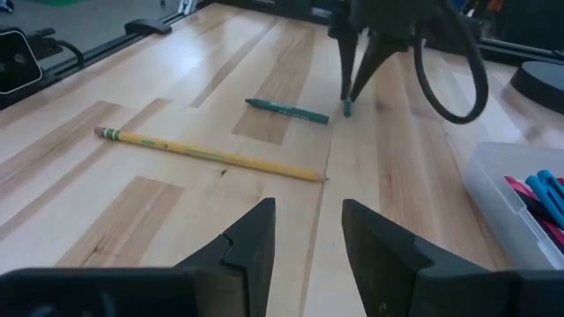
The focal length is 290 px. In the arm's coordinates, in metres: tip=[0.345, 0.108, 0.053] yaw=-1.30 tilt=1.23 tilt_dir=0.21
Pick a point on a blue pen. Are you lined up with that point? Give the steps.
Blue pen: at (541, 189)
Spot straight below the gripper: (280, 295)
Offset right in the image: about 0.180 m
Offset up in the image: about 0.070 m
Image right, in the arm's axes = (cos(yaw), sin(yaw)) = (cos(-1.30), sin(-1.30)) = (0.267, -0.964)
Image up, in the arm's axes = (-sin(yaw), cos(yaw)) = (0.964, 0.267)
Move = offset right * image right + offset up * image up = 0.180 * (0.267, -0.964) + 0.070 * (0.964, 0.267) = (0.116, -0.155) m
Goal = tip + move = (0.345, 0.108) + (0.116, -0.155) = (0.461, -0.047) m
Distance to move = sqrt(0.116^2 + (-0.155)^2) = 0.194 m
Lined up (within 0.02 m)? 0.194 >= 0.02, so no
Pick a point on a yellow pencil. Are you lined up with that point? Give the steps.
Yellow pencil: at (108, 133)
Spot straight below the gripper: (280, 295)
Offset right in the image: about -0.141 m
Offset up in the image: about 0.117 m
Image right, in the arm's axes = (cos(yaw), sin(yaw)) = (cos(-1.30), sin(-1.30)) = (0.267, -0.964)
Image up, in the arm's axes = (-sin(yaw), cos(yaw)) = (0.964, 0.267)
Move = offset right * image right + offset up * image up = -0.141 * (0.267, -0.964) + 0.117 * (0.964, 0.267) = (0.075, 0.167) m
Goal = tip + move = (0.345, 0.108) + (0.075, 0.167) = (0.420, 0.275) m
Distance to move = sqrt(0.075^2 + 0.167^2) = 0.183 m
Lined up (within 0.02 m)? 0.183 >= 0.02, so no
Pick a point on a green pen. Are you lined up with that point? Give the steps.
Green pen: at (275, 106)
Spot straight below the gripper: (280, 295)
Offset right in the image: about -0.008 m
Offset up in the image: about 0.189 m
Image right, in the arm's axes = (cos(yaw), sin(yaw)) = (cos(-1.30), sin(-1.30)) = (0.267, -0.964)
Image up, in the arm's axes = (-sin(yaw), cos(yaw)) = (0.964, 0.267)
Move = offset right * image right + offset up * image up = -0.008 * (0.267, -0.964) + 0.189 * (0.964, 0.267) = (0.180, 0.058) m
Goal = tip + move = (0.345, 0.108) + (0.180, 0.058) = (0.525, 0.166) m
Distance to move = sqrt(0.180^2 + 0.058^2) = 0.189 m
Lined up (within 0.02 m)? 0.189 >= 0.02, so no
